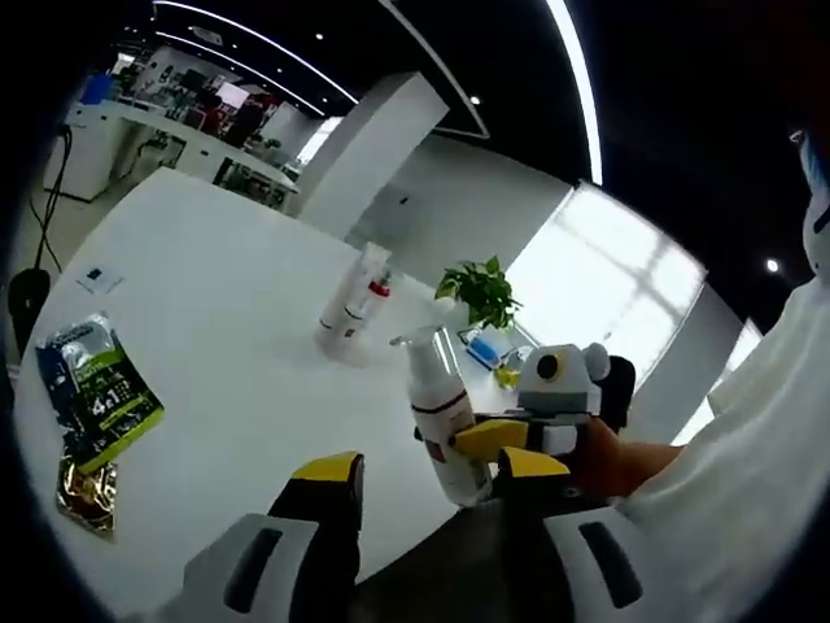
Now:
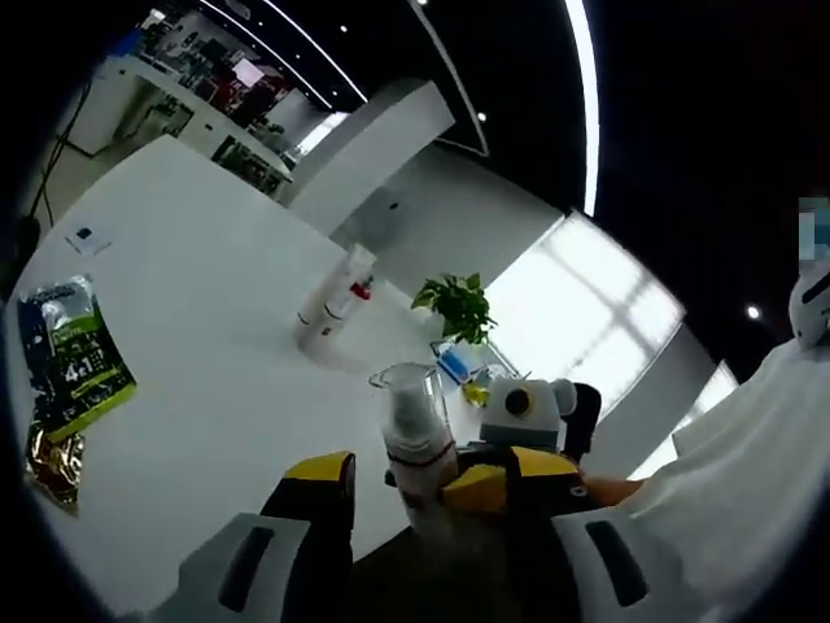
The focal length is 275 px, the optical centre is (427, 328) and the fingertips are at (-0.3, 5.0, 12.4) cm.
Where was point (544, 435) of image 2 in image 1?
[572, 398]
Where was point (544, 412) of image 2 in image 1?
[573, 374]
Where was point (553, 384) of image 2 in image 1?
[583, 351]
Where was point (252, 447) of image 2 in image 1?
[283, 455]
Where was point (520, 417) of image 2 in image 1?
[550, 381]
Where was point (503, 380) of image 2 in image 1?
[533, 355]
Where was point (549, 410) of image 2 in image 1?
[578, 373]
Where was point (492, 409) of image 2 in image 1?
[524, 380]
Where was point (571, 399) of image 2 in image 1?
[603, 363]
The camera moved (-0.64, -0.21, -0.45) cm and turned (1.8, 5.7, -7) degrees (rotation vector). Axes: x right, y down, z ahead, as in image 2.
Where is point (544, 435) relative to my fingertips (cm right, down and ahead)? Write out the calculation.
Match in image 1: (572, 398)
Lens distortion: too large to triangulate
Depth ≈ 20.3 cm
Right of the camera ≈ 9.7 cm
Down from the camera ≈ 8.9 cm
Offset = (right, down, depth) − fingertips = (9.7, 8.9, 20.3) − (-0.3, 5.0, 12.4) = (10.0, 3.9, 7.9) cm
Between the fingers? no
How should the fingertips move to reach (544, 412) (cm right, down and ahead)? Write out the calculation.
Match in image 1: (573, 374)
Lens distortion: too large to triangulate
Depth ≈ 21.0 cm
Right of the camera ≈ 9.8 cm
Down from the camera ≈ 7.0 cm
Offset = (right, down, depth) − fingertips = (9.8, 7.0, 21.0) − (-0.3, 5.0, 12.4) = (10.1, 2.0, 8.6) cm
Between the fingers? no
